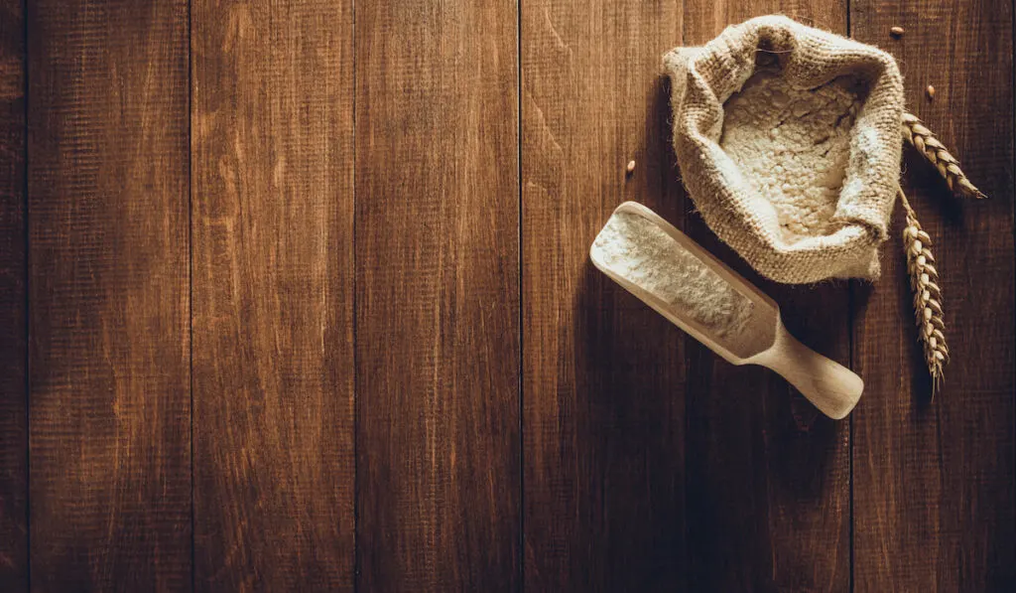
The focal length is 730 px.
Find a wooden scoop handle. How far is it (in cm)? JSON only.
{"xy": [813, 374], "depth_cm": 43.6}
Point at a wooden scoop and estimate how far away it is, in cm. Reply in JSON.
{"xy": [715, 305], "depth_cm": 43.9}
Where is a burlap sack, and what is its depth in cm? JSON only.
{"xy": [790, 146], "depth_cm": 43.4}
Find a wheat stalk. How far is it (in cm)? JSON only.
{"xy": [925, 294], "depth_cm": 45.1}
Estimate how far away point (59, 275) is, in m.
0.48
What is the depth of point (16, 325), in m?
0.48
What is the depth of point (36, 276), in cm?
48.0
